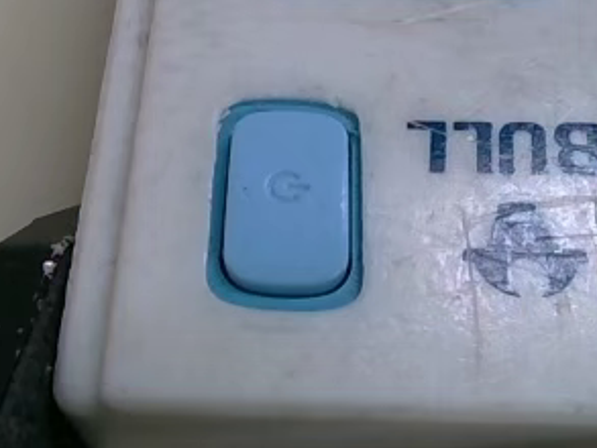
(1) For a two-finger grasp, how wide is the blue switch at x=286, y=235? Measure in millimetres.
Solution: Around 11 millimetres
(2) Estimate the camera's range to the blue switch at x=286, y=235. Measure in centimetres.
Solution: Around 6.8 centimetres
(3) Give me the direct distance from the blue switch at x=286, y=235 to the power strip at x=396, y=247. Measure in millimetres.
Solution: Around 9 millimetres
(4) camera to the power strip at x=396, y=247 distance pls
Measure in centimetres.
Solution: Around 6.8 centimetres
